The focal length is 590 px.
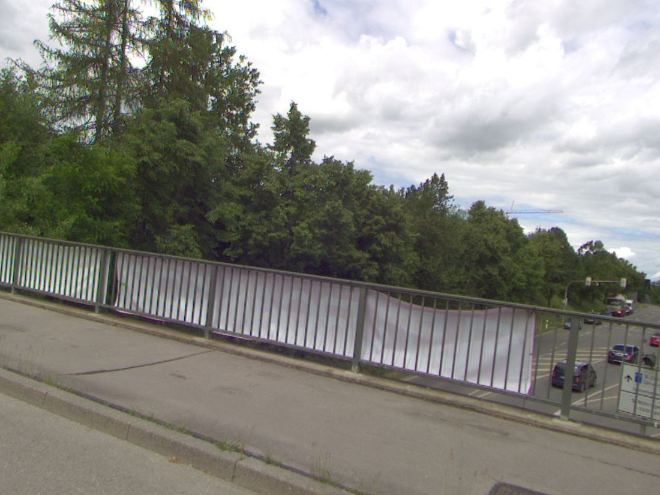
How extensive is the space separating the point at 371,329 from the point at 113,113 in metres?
21.0

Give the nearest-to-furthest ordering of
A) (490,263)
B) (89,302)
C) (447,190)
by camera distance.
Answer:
(89,302) → (447,190) → (490,263)

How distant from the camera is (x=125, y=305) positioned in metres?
8.57

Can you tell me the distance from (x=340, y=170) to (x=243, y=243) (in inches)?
224

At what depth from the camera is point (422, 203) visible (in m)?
41.7

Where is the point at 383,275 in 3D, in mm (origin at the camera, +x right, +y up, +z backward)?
(3079, -1551, -34713)

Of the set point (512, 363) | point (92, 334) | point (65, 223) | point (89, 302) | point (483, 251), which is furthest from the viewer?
point (483, 251)

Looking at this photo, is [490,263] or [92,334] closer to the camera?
[92,334]

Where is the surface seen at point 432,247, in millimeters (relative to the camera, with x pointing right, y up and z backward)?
(7072, 0, -41449)

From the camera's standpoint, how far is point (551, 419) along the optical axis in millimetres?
29559

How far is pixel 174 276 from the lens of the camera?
8160 mm

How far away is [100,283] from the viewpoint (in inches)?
344

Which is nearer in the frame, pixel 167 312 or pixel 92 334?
pixel 92 334

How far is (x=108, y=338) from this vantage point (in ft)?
24.7

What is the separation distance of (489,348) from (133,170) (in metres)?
15.2

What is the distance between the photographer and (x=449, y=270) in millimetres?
45147

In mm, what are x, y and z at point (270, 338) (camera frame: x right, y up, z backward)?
(-744, -1105, -7390)

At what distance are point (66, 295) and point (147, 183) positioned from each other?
11.6 metres

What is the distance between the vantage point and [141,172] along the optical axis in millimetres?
19884

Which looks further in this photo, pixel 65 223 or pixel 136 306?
pixel 65 223

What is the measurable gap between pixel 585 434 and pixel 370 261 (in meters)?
13.7

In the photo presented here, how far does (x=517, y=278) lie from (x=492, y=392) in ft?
166

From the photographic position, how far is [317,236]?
87.5 feet
